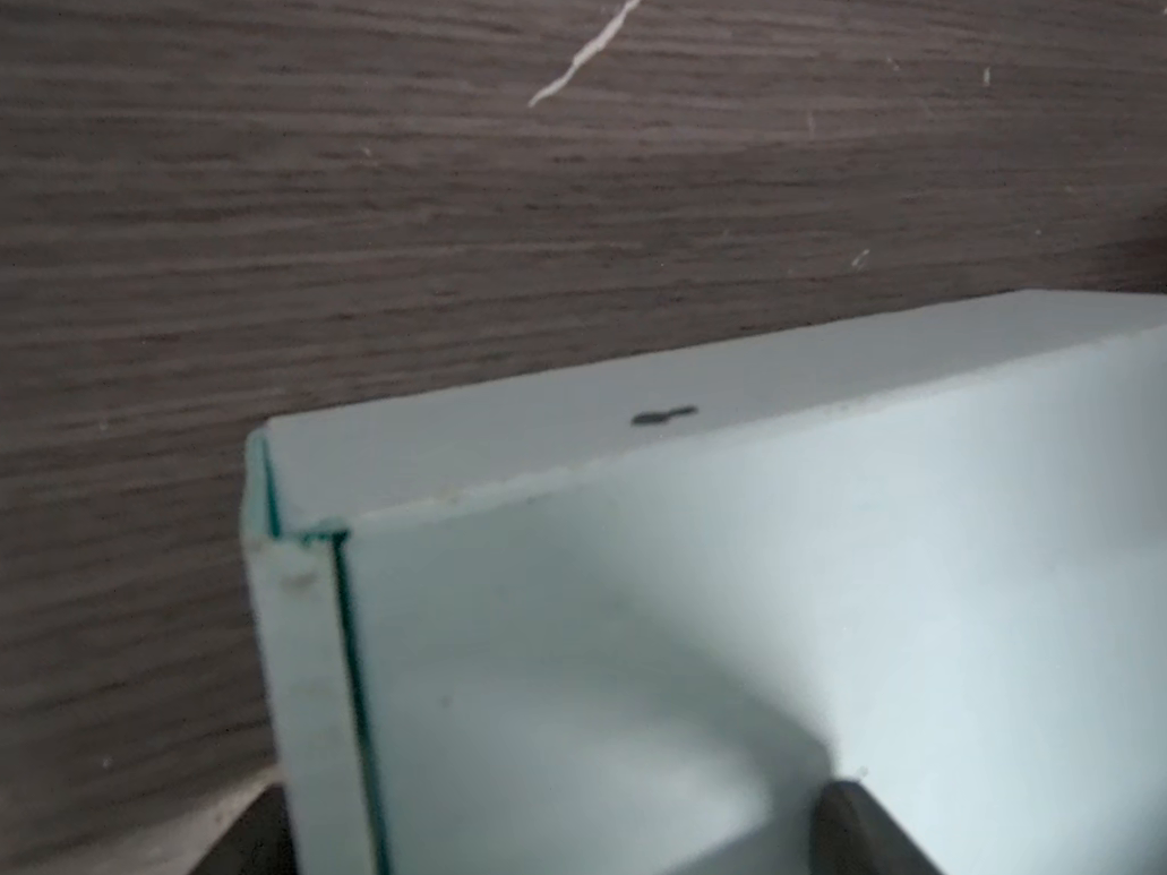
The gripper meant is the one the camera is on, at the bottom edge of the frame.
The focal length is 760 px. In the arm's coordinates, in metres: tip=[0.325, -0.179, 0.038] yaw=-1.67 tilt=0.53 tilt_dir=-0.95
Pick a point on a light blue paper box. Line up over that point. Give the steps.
Light blue paper box: pixel (907, 574)
Going straight down, the gripper lands at: (547, 838)
Error right in the picture ≈ 0.042 m
Error up in the picture ≈ 0.030 m
Picture right, in the arm's axes = (cos(yaw), sin(yaw)) = (cos(-1.67), sin(-1.67)) = (-0.099, -0.995)
Picture up, in the arm's axes = (-sin(yaw), cos(yaw)) = (0.995, -0.099)
Move = error right * picture right + error up * picture up = 0.042 * (-0.099, -0.995) + 0.030 * (0.995, -0.099) = (0.026, -0.045) m
Goal = tip + move = (0.325, -0.179) + (0.026, -0.045) = (0.351, -0.224) m
Distance to move = sqrt(0.026^2 + (-0.045)^2) = 0.052 m
Already lined up (within 0.02 m)? 0.052 >= 0.02, so no
